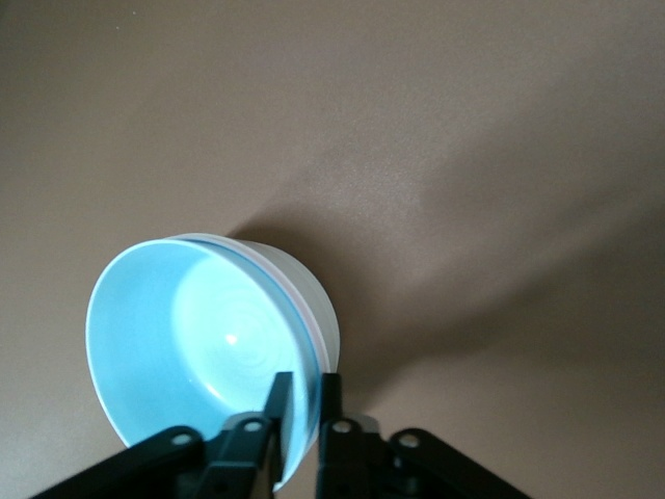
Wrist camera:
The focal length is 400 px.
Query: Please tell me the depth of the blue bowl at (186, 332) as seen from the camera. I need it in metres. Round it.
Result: 0.23 meters
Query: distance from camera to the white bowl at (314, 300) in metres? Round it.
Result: 0.18 meters
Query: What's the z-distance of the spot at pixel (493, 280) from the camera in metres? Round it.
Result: 0.18 meters
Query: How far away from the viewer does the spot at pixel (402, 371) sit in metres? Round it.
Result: 0.21 meters
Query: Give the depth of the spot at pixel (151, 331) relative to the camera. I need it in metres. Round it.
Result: 0.21 meters
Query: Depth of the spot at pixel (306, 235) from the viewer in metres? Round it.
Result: 0.21 meters
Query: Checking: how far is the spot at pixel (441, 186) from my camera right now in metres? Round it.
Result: 0.18 meters
